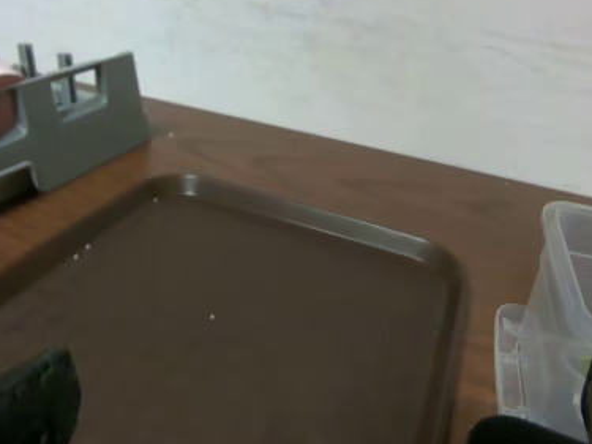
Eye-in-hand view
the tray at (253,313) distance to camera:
35.0 centimetres.
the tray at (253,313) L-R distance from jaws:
Left: 4.9 centimetres.
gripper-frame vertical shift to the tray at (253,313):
Down: 14.0 centimetres.
